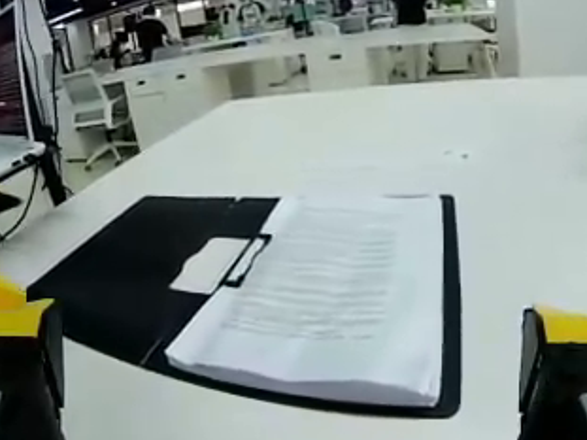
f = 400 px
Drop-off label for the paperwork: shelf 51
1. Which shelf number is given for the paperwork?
Shelf 51.
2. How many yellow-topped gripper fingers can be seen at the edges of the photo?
There are two of them.
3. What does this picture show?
A stack of printed paper lies in an open black clipboard folder on a white desk, with an office in the background and gripper parts at the left and right edges.
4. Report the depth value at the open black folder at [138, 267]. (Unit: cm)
~46.0 centimeters
